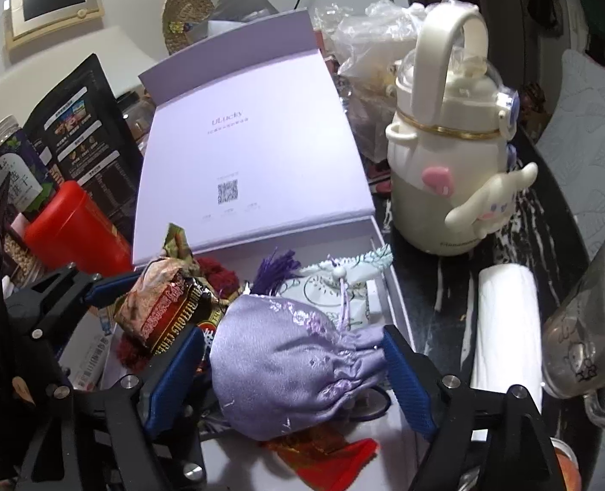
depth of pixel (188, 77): 10 inches.
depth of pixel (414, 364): 3 inches.
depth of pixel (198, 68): 10 inches.
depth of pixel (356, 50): 8 inches.
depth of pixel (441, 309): 7 inches.
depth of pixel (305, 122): 9 inches.
